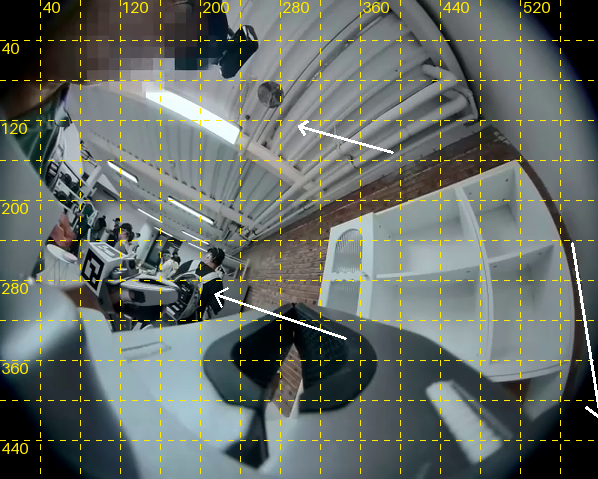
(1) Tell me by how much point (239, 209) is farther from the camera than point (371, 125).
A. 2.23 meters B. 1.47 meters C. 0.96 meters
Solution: A.
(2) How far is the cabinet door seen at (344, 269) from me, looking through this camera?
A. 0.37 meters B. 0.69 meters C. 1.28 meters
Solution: B.
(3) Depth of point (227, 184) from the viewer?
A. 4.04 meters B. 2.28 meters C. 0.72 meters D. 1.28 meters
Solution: B.
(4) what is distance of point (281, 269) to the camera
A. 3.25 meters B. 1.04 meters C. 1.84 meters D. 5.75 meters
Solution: C.
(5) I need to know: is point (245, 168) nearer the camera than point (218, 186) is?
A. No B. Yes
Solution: B.
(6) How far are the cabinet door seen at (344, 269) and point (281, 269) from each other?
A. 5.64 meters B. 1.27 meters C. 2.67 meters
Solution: B.
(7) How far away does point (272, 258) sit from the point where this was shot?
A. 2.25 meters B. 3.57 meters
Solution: A.
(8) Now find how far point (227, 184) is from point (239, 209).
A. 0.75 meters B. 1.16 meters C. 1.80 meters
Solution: A.
